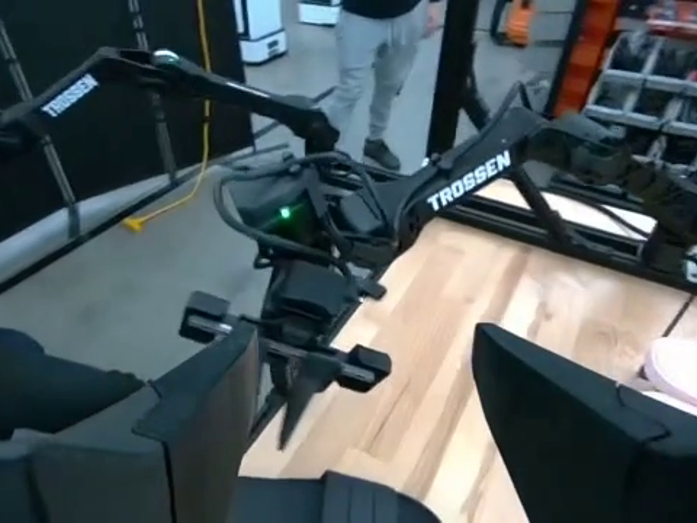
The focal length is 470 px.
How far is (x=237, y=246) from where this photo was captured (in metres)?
2.073

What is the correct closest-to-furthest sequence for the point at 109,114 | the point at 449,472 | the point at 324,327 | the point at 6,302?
the point at 324,327
the point at 449,472
the point at 6,302
the point at 109,114

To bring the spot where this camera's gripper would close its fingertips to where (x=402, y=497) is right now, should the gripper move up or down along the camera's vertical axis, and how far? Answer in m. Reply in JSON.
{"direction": "down", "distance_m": 0.203}

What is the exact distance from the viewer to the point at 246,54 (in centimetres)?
355.3

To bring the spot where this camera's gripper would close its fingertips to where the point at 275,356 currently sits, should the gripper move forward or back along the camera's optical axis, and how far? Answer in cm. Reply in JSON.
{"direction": "forward", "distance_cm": 29.8}

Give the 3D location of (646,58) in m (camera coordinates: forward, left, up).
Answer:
(1.916, -1.173, 0.799)

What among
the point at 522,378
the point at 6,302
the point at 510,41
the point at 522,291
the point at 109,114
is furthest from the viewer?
the point at 510,41

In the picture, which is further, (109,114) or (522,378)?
(109,114)

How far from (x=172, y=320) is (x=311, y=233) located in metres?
1.486

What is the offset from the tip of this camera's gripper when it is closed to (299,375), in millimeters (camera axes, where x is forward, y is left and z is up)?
(274, 44, -75)

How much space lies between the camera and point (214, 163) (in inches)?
101.70

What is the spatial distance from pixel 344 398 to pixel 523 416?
49.0cm

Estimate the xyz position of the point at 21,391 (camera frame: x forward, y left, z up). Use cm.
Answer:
(85.9, 63.4, -25.2)

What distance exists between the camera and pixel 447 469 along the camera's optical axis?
0.493 metres

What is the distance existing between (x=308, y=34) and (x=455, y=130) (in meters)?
4.249

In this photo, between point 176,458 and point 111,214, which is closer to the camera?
point 176,458

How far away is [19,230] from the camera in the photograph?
2.031 meters

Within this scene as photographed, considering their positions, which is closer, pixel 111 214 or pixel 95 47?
pixel 95 47

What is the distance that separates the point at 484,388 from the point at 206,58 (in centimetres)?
249.7

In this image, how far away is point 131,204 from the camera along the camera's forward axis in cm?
226.2

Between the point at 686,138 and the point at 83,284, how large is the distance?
8.265ft

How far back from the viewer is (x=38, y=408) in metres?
0.870

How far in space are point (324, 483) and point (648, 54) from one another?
2.157 m

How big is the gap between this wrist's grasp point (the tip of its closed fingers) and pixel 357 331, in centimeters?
53.1

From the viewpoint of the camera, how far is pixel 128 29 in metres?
1.940

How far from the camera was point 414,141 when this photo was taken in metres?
2.808

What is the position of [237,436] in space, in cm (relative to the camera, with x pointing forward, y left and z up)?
(8.6, 2.1, -3.3)
